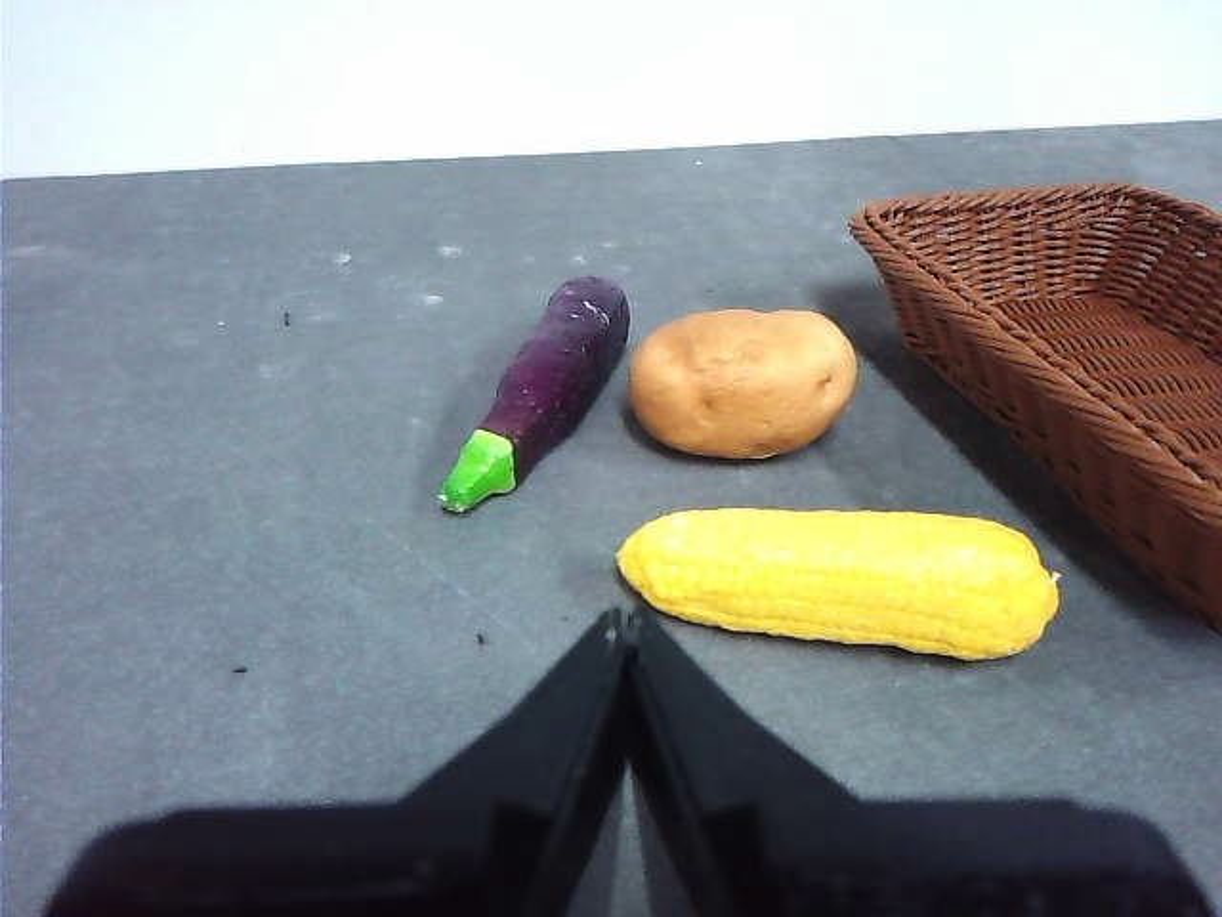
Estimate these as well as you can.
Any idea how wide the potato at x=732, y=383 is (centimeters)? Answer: 6.0 cm
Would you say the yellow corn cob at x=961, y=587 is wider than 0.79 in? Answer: yes
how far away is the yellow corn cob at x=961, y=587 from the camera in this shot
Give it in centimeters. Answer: 25.4 cm
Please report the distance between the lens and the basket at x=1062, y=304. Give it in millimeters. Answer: 477 mm
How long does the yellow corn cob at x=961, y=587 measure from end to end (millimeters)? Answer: 133 mm
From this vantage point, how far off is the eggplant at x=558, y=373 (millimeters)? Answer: 361 mm
